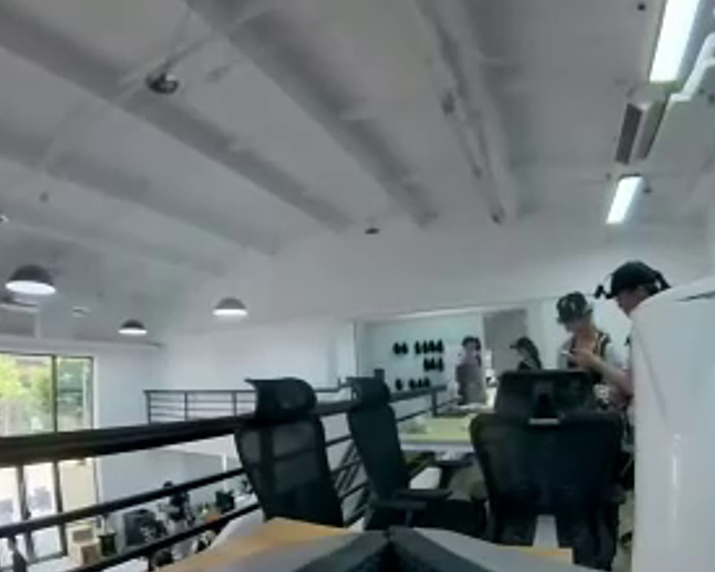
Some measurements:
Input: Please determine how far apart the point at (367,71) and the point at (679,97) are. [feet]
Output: 7.8 feet
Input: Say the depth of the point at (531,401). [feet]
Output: 3.8 feet
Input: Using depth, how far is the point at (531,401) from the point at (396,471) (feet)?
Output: 3.2 feet
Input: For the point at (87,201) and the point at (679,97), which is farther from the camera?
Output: the point at (87,201)
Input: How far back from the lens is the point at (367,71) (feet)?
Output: 10.5 feet
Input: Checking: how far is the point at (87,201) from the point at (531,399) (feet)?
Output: 18.3 feet
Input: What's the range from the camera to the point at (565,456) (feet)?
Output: 3.7 feet
